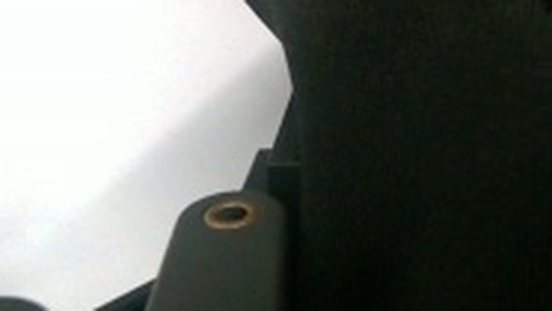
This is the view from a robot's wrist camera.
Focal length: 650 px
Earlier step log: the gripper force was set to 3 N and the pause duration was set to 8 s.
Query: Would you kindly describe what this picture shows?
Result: The picture shows a blurry close view of a dark grey rounded part with a metal-rimmed hole, beside a large black area on the right and against a pale, partly shaded background.
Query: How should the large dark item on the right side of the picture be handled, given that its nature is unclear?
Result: It should be approached slowly and touched only lightly until it has been identified.
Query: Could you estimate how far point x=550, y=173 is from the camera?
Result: 64 mm
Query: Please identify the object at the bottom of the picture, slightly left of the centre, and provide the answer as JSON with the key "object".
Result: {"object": "dark grey rounded part with a metal-rimmed hole, likely a gripper finger"}
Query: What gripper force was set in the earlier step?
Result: 3 N
